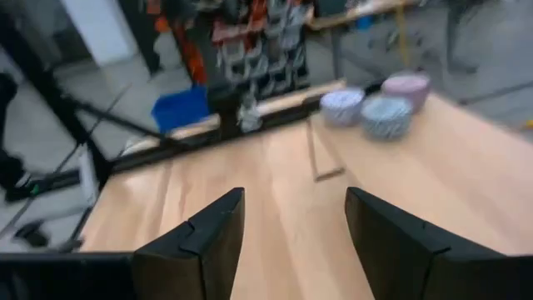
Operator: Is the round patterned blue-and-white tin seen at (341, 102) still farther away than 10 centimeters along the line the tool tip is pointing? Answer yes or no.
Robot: yes
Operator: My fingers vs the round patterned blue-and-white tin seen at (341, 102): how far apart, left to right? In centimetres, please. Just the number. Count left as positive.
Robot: -10
